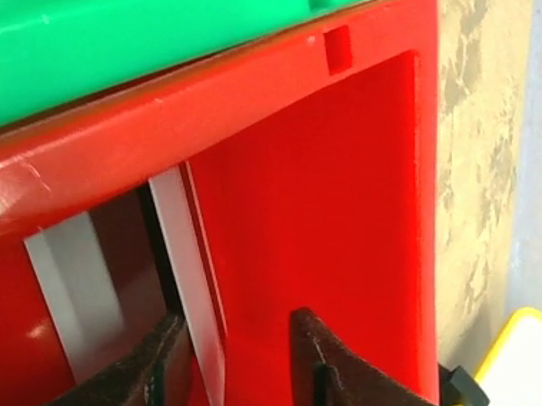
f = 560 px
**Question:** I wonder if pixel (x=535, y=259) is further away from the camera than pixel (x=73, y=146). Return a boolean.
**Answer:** true

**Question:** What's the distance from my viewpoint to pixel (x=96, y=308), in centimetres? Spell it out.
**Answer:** fifteen centimetres

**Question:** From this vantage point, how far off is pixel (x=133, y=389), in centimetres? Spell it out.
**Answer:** nine centimetres

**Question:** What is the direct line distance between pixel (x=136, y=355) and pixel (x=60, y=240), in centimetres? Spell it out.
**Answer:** five centimetres

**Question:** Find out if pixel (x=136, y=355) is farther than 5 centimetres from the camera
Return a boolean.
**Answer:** true

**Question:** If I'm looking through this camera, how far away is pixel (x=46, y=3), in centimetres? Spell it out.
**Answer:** six centimetres

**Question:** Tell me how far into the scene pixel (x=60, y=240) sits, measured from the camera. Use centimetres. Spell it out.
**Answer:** fourteen centimetres

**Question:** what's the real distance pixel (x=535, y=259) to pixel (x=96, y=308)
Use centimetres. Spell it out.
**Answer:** thirty-seven centimetres

